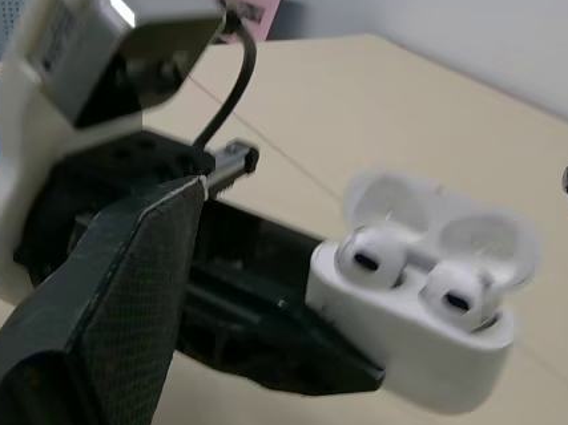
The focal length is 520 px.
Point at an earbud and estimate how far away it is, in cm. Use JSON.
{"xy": [459, 294], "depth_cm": 11.3}
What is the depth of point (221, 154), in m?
0.18
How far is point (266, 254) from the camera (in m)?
0.16
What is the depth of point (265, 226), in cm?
16.4
